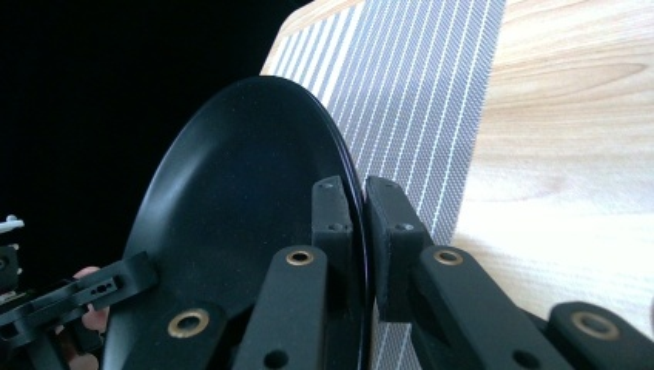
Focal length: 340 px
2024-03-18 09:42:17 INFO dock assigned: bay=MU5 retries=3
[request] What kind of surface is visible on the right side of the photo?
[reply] A light wood-grain tabletop
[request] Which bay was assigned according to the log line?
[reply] The assigned bay was MU5.
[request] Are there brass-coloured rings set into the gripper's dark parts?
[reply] Yes, there are.
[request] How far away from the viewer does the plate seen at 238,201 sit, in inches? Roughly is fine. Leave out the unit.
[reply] 8
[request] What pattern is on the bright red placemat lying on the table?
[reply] The placemat isn't red; it is grey with white stripes.
